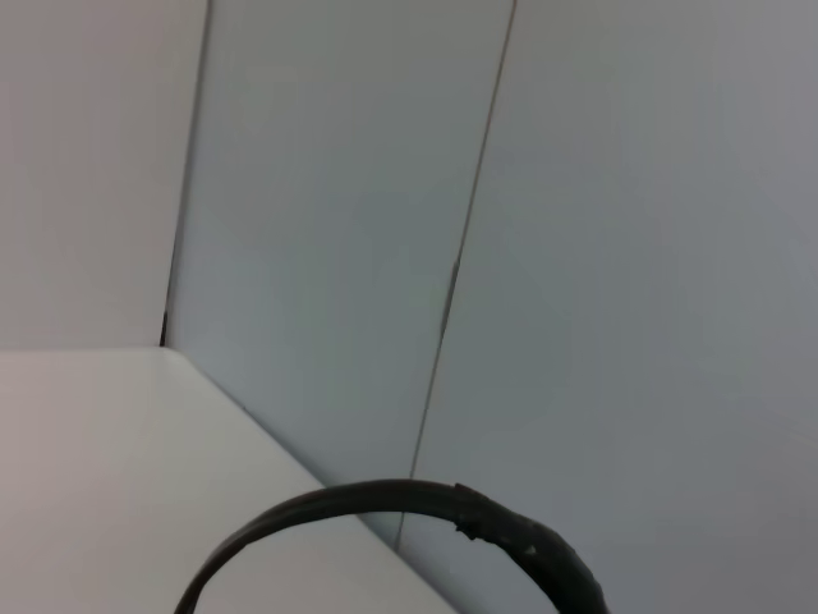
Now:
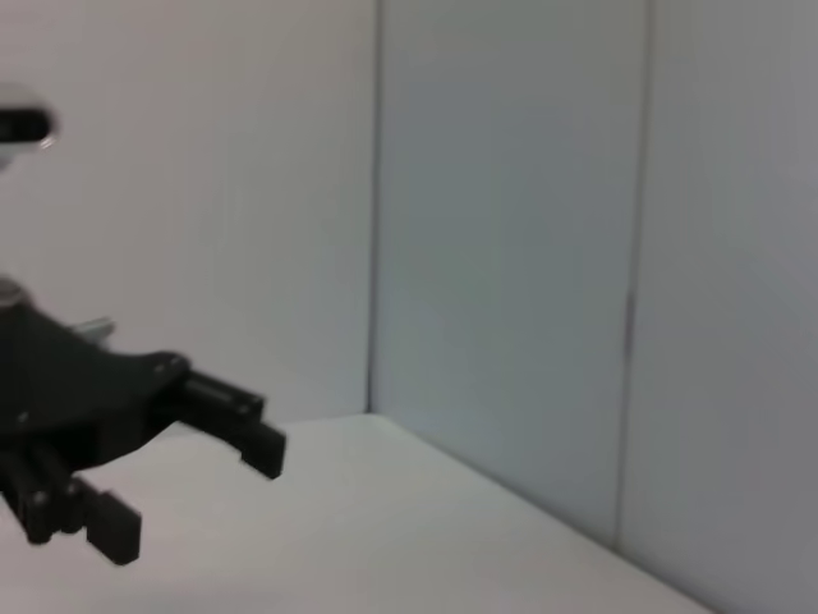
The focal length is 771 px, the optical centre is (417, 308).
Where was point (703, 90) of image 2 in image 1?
[566, 40]
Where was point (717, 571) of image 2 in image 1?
[497, 586]
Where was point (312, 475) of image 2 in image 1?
[67, 421]
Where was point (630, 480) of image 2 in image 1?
[425, 472]
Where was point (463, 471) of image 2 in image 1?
[253, 431]
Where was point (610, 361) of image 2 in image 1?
[422, 338]
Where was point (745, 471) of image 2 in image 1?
[542, 485]
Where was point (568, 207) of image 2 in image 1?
[402, 153]
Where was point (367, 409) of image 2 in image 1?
[161, 343]
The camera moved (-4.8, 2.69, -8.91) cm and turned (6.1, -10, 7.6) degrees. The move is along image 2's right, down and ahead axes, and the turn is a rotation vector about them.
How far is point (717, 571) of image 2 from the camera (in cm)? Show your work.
In image 1: (497, 586)
Lens distortion: small
Corrected for the turn = (497, 586) rotated by (-6.1, 10, -7.6) degrees = (690, 672)
Parallax in y = 672 - 571 = 101 px
Pixels from centre = 672 - 308 = 364 px
Depth = (focal length * move down - pixels from centre * move ahead) / parallax = (771 * 2.69 - 364 * (-8.91)) / 101 = (2073.99 - (-3243.24)) / 101 = 5317.23 / 101 = 52.6 cm
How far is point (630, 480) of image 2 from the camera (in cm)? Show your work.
In image 1: (425, 472)
Lens distortion: small
Corrected for the turn = (425, 472) rotated by (-6.1, 10, -7.6) degrees = (592, 552)
Parallax in y = 552 - 480 = 72 px
Pixels from centre = 552 - 308 = 244 px
Depth = (focal length * move down - pixels from centre * move ahead) / parallax = (771 * 2.69 - 244 * (-8.91)) / 72 = (2073.99 - (-2174.04)) / 72 = 4248.03 / 72 = 59.0 cm
